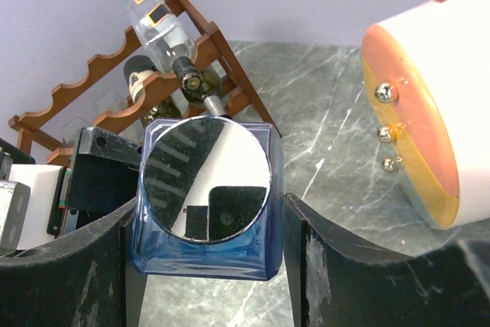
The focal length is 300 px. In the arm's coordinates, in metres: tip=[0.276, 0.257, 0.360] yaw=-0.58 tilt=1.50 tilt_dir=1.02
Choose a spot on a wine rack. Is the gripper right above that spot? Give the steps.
Wine rack: pixel (214, 50)
Going straight down, the gripper lands at: (219, 199)
Offset right in the picture ≈ -0.069 m
Offset up in the picture ≈ 0.304 m
Picture right, in the arm's axes = (cos(yaw), sin(yaw)) = (cos(-0.58), sin(-0.58)) = (0.836, -0.548)
Picture up, in the arm's axes = (-sin(yaw), cos(yaw)) = (0.548, 0.836)
Move = offset right × picture right + offset up × picture up = -0.069 × (0.836, -0.548) + 0.304 × (0.548, 0.836) = (0.109, 0.292) m
Target = tip + move = (0.276, 0.257) + (0.109, 0.292) = (0.385, 0.549) m
Length of the move = √(0.109² + 0.292²) = 0.312 m
Lined up (within 0.02 m)? 0.312 ≥ 0.02, so no
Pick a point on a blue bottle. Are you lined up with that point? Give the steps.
Blue bottle: pixel (209, 208)
Going straight down, the gripper lands at: (219, 199)
Offset right in the picture ≈ 0.018 m, ignoring height (the point only appears left of the landing spot because of the viewpoint)
Offset up in the picture ≈ -0.026 m
Picture right, in the arm's axes = (cos(yaw), sin(yaw)) = (cos(-0.58), sin(-0.58)) = (0.836, -0.548)
Picture up, in the arm's axes = (-sin(yaw), cos(yaw)) = (0.548, 0.836)
Move = offset right × picture right + offset up × picture up = 0.018 × (0.836, -0.548) + (-0.026) × (0.548, 0.836) = (0.001, -0.032) m
Target = tip + move = (0.276, 0.257) + (0.001, -0.032) = (0.277, 0.225) m
Length of the move = √(0.001² + (-0.032)²) = 0.032 m
Lined up (within 0.02 m)? 0.032 ≥ 0.02, so no
